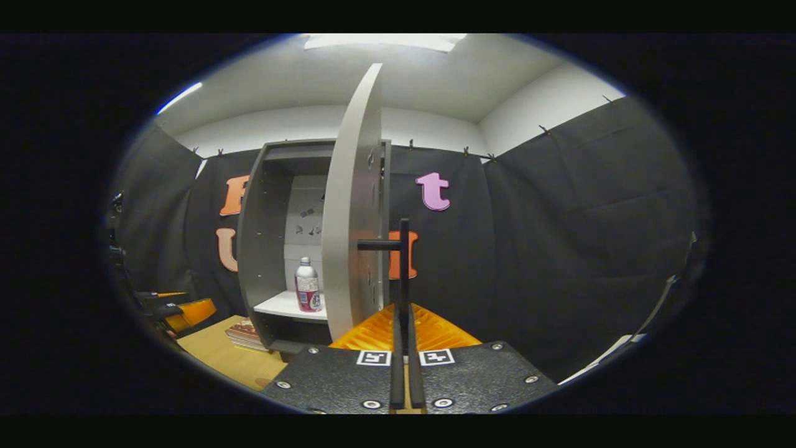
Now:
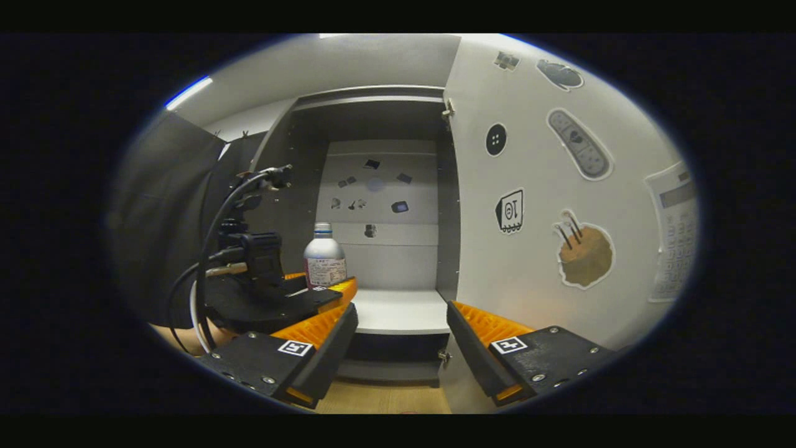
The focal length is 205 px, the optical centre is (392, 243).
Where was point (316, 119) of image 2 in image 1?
[283, 164]
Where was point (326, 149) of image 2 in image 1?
[291, 183]
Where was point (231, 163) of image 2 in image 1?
[208, 182]
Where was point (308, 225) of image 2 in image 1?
[279, 247]
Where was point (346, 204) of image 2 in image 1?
[307, 230]
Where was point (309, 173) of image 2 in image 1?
[278, 207]
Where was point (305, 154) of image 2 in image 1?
[274, 193]
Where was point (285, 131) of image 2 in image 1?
[259, 178]
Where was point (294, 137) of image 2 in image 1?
[267, 183]
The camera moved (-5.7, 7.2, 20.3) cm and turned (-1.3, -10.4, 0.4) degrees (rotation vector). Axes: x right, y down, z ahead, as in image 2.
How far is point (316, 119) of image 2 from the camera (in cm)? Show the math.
Match in image 1: (283, 164)
Lens distortion: too large to triangulate
Depth by eye: about 46.1 cm
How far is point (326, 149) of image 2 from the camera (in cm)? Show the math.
Match in image 1: (291, 183)
Lens distortion: too large to triangulate
Depth by eye: about 64.3 cm
